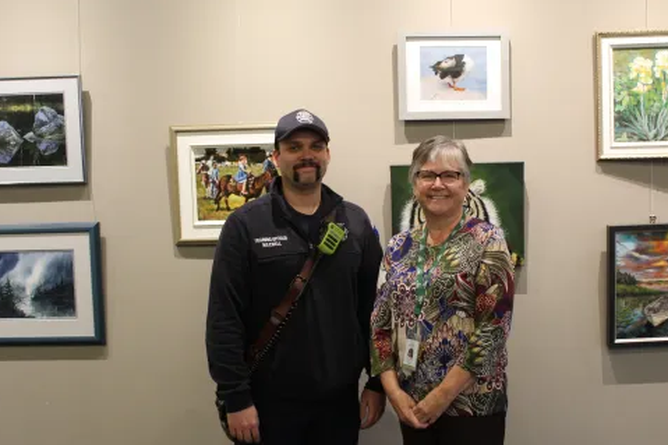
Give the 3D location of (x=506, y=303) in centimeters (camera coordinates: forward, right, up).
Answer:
(122, 42, -20)

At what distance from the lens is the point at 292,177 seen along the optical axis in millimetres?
1434

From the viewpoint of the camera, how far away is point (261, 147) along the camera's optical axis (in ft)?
5.92

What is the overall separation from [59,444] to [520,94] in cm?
213

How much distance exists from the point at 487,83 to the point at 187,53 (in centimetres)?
107

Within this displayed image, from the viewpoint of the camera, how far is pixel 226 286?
1408mm

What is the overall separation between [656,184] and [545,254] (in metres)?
0.46

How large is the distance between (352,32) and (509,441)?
5.20ft

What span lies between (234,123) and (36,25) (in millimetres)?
799

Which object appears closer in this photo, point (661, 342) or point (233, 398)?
point (233, 398)

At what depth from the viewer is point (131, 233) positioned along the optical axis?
1.87m

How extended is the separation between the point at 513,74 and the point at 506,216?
0.51m

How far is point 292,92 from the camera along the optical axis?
181 centimetres

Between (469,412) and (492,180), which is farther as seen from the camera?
(492,180)

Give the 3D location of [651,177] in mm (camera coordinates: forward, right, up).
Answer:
(1766, 1138, 160)

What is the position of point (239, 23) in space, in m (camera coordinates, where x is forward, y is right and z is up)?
(1.82, -0.34, 0.71)

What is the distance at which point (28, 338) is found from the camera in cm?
190

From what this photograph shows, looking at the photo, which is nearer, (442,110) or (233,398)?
(233,398)

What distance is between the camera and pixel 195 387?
6.17 feet

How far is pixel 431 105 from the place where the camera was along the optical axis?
1.77 meters

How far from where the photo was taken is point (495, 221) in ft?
5.79
